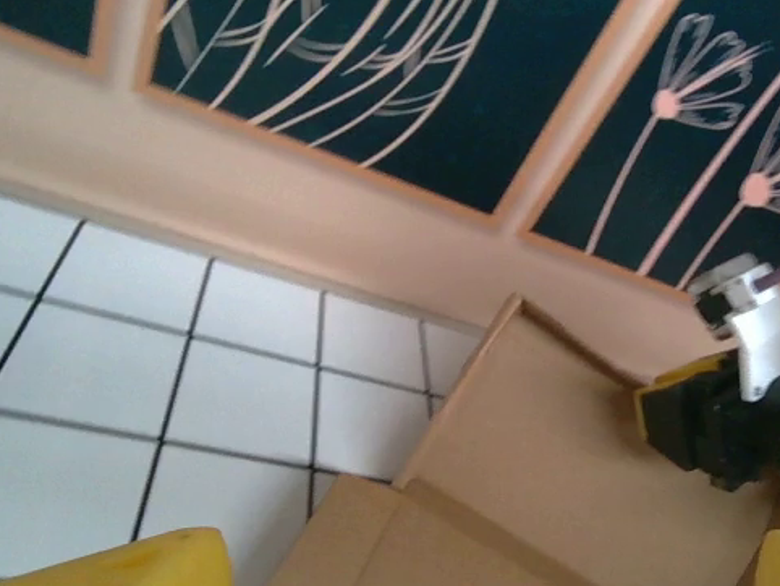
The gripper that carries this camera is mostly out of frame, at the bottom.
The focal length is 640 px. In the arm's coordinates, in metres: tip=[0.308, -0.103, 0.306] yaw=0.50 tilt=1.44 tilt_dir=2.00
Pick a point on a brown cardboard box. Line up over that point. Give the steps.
Brown cardboard box: at (546, 567)
Going straight down, the gripper lands: below the image
Error right in the image ≈ 0.194 m
Error up in the image ≈ 0.221 m
Image right, in the arm's axes = (cos(yaw), sin(yaw)) = (cos(0.50), sin(0.50)) = (0.878, 0.479)
Image up, in the arm's axes = (-sin(yaw), cos(yaw)) = (-0.479, 0.878)
Move = error right × image right + error up × image up = 0.194 × (0.878, 0.479) + 0.221 × (-0.479, 0.878) = (0.064, 0.287) m
Target = tip + move = (0.308, -0.103) + (0.064, 0.287) = (0.372, 0.184) m
Distance to move = √(0.064² + 0.287²) = 0.294 m
Lined up to begin with (within 0.02 m)? 0.294 ≥ 0.02, so no
